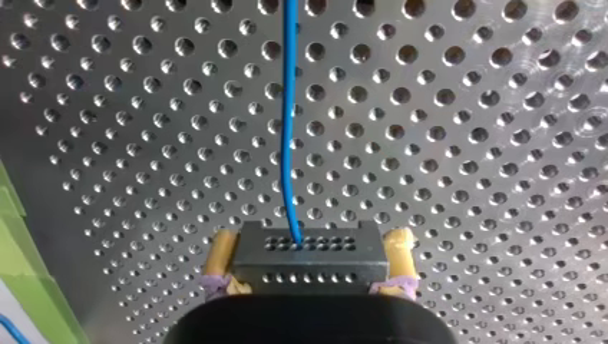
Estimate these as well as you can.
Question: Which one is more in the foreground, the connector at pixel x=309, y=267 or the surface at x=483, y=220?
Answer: The connector at pixel x=309, y=267.

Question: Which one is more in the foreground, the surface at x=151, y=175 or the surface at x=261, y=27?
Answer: The surface at x=261, y=27.

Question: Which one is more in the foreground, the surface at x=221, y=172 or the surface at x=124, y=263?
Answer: The surface at x=221, y=172.

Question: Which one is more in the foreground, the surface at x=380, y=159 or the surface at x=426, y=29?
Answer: The surface at x=426, y=29.

